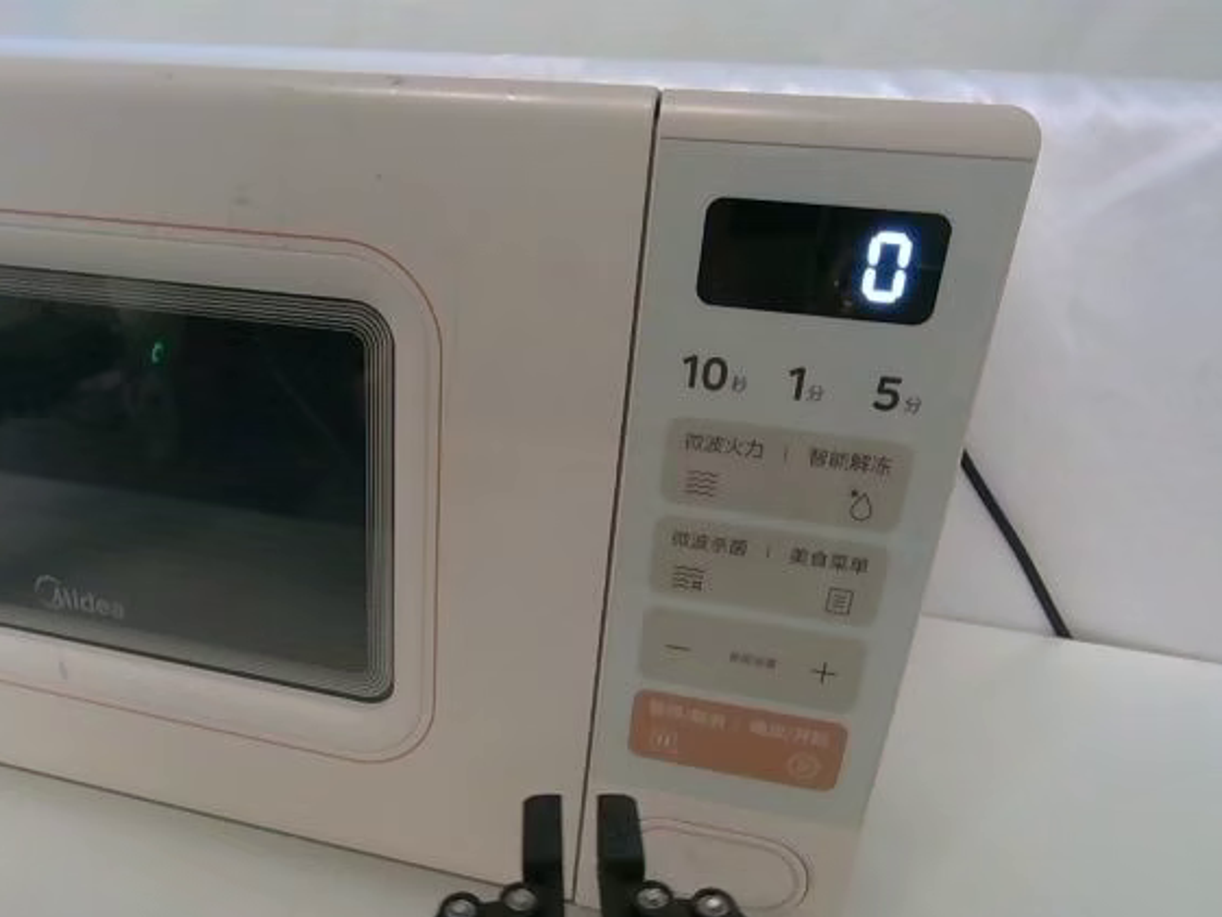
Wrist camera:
distance from the orange key at (x=739, y=739) to the control panel at (x=800, y=545) is roughly 61 mm
The length of the orange key is about 59 mm.
